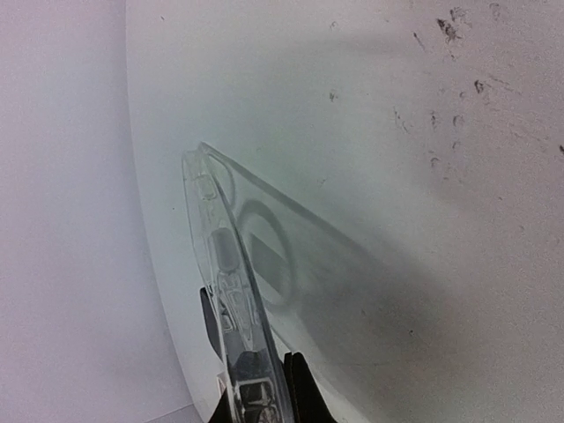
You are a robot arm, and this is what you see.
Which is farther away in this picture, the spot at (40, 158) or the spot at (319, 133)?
the spot at (40, 158)
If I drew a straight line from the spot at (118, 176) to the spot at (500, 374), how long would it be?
about 49 centimeters
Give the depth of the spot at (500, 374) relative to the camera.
about 5 centimeters
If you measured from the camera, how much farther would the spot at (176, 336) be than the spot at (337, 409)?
about 39 centimeters
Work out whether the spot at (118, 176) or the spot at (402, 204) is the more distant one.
the spot at (118, 176)
